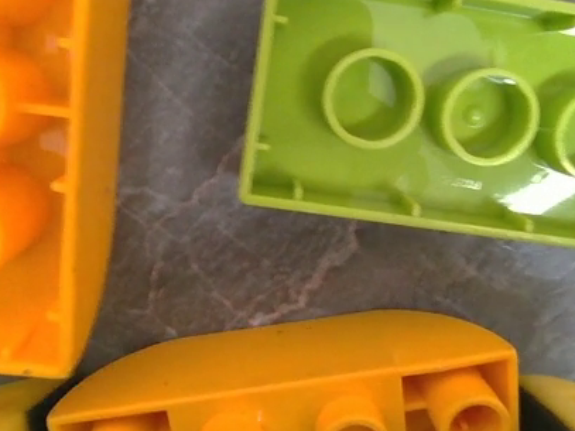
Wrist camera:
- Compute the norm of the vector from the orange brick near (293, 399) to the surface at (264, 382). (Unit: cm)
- ~0.4 cm
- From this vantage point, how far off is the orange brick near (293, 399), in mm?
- ~73 mm
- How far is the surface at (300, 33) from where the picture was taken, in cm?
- ~7.5 cm
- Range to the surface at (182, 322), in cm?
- ~9.2 cm
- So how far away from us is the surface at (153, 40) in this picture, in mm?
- ~81 mm
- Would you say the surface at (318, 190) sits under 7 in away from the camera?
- yes
